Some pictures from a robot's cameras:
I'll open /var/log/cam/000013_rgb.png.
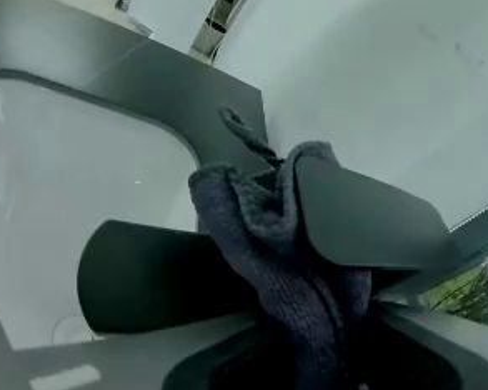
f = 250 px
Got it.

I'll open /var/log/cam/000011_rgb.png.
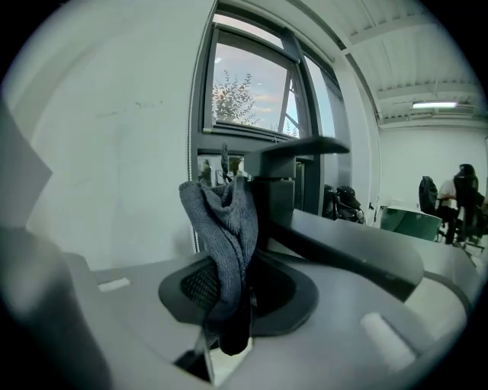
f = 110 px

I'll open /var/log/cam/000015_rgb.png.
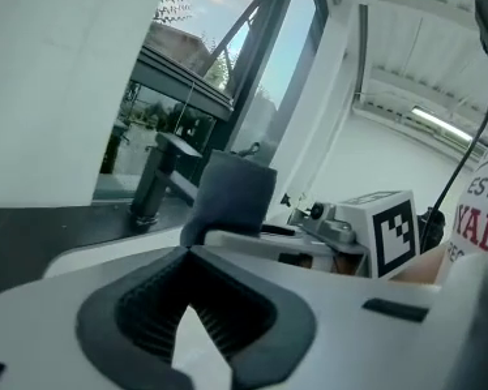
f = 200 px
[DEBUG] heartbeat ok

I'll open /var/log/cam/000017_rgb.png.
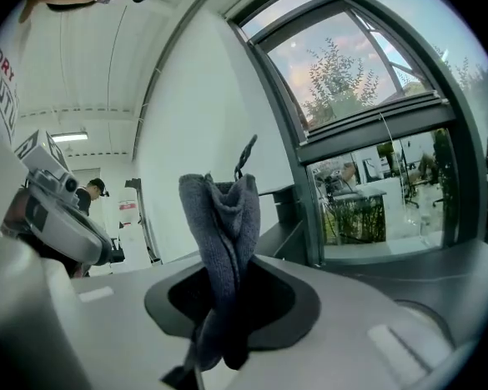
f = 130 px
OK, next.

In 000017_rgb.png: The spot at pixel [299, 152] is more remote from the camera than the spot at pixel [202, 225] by 17 inches.
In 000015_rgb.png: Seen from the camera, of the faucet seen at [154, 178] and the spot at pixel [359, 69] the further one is the spot at pixel [359, 69].
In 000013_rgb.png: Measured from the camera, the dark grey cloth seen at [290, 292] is 3 inches away.
